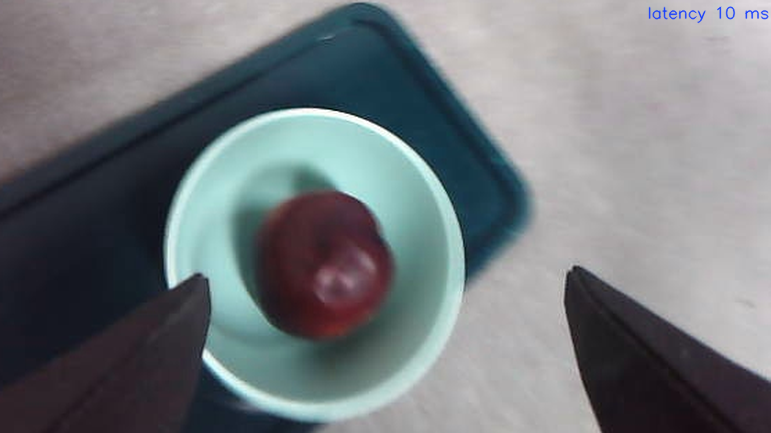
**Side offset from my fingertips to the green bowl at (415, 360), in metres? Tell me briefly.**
0.009m to the right, roughly.

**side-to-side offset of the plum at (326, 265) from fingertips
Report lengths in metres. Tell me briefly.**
Probably 0.027m to the left.

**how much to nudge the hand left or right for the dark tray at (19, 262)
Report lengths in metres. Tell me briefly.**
0.156m to the left, approximately.

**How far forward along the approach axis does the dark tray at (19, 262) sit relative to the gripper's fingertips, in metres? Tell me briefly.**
0.125m ahead.

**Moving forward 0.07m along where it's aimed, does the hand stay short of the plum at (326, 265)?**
yes

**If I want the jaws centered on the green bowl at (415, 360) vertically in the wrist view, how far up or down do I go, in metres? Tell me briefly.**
Estimate: 0.106m down.

